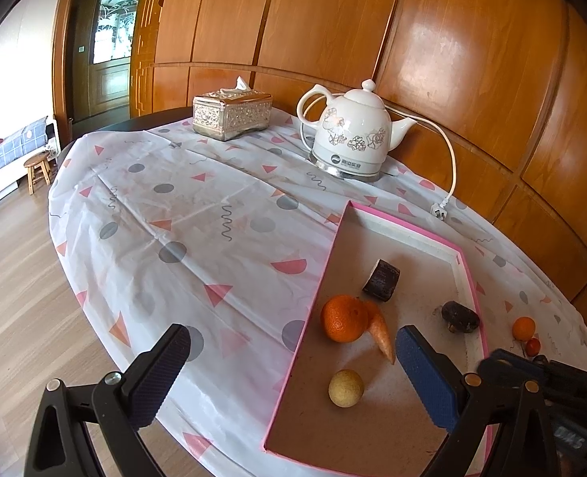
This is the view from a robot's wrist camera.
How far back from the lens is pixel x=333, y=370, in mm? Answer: ~170 mm.
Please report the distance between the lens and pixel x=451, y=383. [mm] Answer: ~59 mm.
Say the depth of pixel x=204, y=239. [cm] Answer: ~25.5 cm.
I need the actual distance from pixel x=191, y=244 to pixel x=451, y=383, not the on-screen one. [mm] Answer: ~250 mm.
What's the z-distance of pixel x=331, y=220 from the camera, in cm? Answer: ~32.7 cm.
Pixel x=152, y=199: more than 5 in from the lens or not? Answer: Yes.
